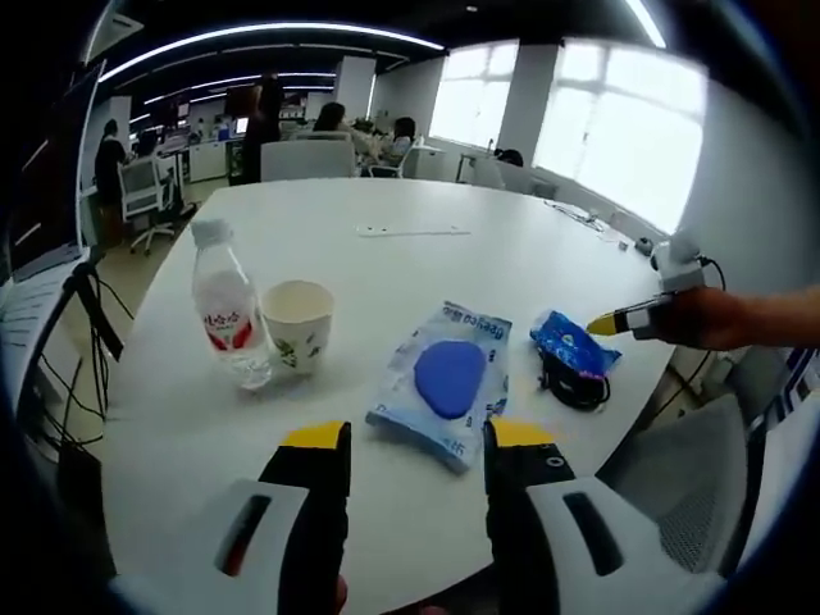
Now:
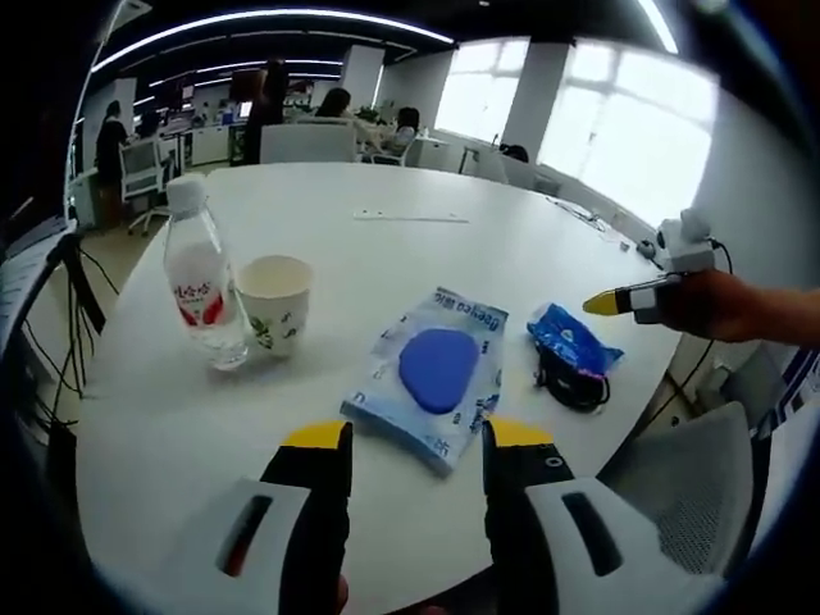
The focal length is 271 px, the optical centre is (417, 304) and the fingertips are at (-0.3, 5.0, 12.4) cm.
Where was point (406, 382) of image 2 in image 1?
[422, 391]
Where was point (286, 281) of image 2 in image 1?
[309, 305]
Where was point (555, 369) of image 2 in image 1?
[557, 372]
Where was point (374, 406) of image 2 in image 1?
[395, 415]
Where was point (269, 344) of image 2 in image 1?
[294, 362]
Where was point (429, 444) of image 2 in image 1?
[447, 446]
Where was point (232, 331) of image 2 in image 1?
[258, 352]
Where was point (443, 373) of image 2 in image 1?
[455, 381]
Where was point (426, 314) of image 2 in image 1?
[435, 328]
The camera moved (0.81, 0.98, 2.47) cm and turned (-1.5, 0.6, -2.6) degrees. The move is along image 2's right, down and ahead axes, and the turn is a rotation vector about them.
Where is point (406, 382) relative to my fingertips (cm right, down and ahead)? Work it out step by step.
Same point in image 1: (422, 391)
Lens distortion: small
With the camera's turn undone = (422, 391) rotated by (1.5, -0.6, 2.6) degrees = (415, 383)
Parallax in x = 415 - 406 = 9 px, too small to triangulate
Estimated depth ≈ 24.1 cm
Right of the camera ≈ -1.0 cm
Down from the camera ≈ 7.1 cm
From the fingertips = (right, down, depth) - fingertips = (-1.0, 7.1, 24.1) - (-0.3, 5.0, 12.4) = (-0.7, 2.1, 11.7) cm
Is that point where the fingertips would close? no
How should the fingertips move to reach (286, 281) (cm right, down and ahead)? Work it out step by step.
Same point in image 1: (309, 305)
Lens distortion: too large to triangulate
Estimated depth ≈ 22.3 cm
Right of the camera ≈ -11.9 cm
Down from the camera ≈ -2.1 cm
From the fingertips = (right, down, depth) - fingertips = (-11.9, -2.1, 22.3) - (-0.3, 5.0, 12.4) = (-11.6, -7.1, 9.9) cm
Is that point where the fingertips would close? no
